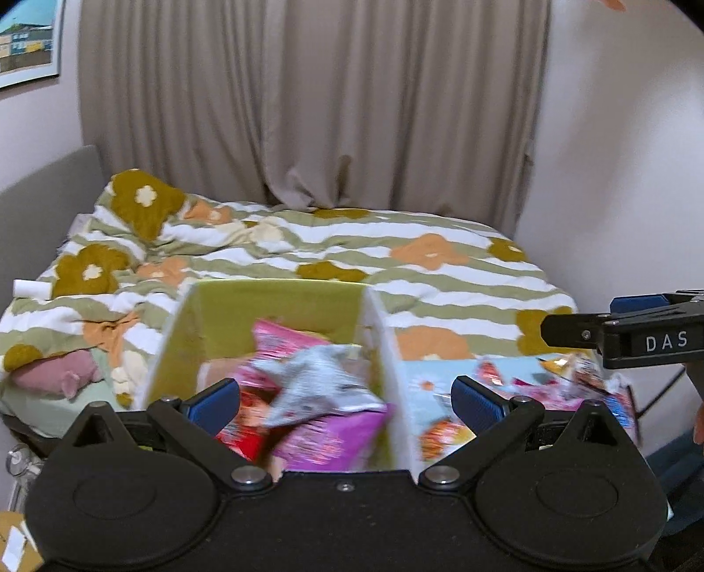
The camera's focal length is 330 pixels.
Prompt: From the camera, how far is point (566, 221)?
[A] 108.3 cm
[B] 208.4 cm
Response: A

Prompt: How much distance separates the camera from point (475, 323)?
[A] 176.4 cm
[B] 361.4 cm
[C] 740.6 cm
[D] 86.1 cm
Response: D

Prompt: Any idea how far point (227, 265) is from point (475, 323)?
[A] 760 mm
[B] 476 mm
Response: A

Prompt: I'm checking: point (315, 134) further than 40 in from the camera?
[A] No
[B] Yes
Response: B

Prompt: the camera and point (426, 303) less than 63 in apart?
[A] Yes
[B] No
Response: A

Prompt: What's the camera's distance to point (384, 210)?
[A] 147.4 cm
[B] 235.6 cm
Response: A

